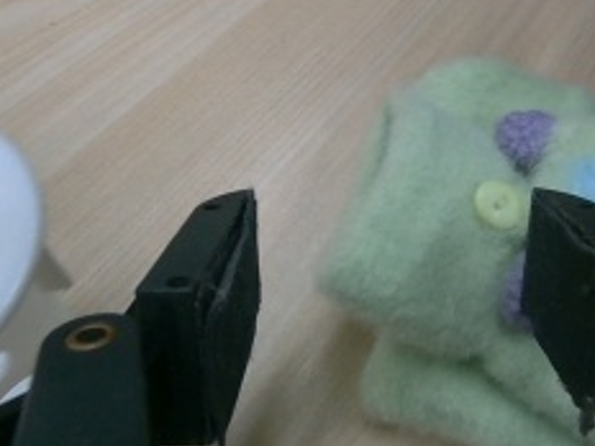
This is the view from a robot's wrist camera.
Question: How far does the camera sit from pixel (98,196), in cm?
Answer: Approximately 16.3 centimetres.

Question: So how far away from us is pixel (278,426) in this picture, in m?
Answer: Approximately 0.137 metres.

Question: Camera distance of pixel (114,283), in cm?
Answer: Approximately 15.1 centimetres.

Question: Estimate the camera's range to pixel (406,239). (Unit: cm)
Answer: Approximately 11.4 centimetres.

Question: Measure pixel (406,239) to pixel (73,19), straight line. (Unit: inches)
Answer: Approximately 5.8 inches.

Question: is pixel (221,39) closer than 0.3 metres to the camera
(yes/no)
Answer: Yes.

